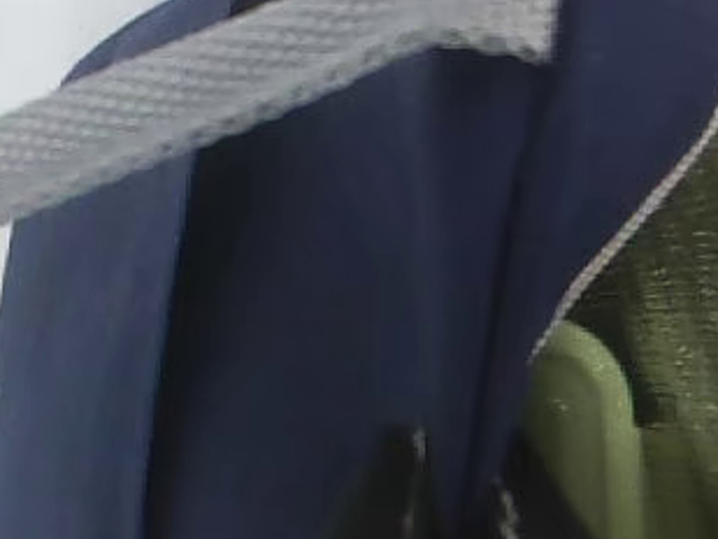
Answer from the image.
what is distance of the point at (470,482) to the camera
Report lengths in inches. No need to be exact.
Approximately 4in.
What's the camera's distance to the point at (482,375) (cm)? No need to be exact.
Approximately 11cm.
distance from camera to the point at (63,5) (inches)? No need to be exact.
Approximately 13in.
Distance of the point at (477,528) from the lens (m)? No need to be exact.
Approximately 0.10m.
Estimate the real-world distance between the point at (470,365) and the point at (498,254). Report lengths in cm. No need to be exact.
Approximately 1cm.
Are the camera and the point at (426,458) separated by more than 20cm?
No.
